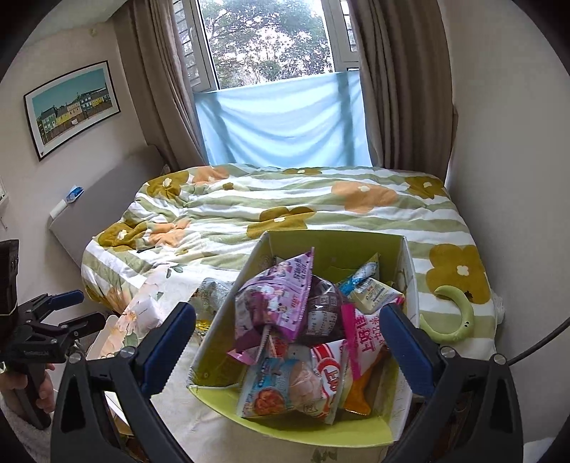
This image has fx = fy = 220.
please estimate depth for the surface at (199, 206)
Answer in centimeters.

115.1cm.

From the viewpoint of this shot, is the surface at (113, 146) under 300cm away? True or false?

True.

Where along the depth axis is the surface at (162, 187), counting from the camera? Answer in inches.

48.6in.

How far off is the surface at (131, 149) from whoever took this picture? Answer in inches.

50.9in.

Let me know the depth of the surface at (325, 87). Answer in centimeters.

113.0cm.

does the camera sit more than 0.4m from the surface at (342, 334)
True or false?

False.

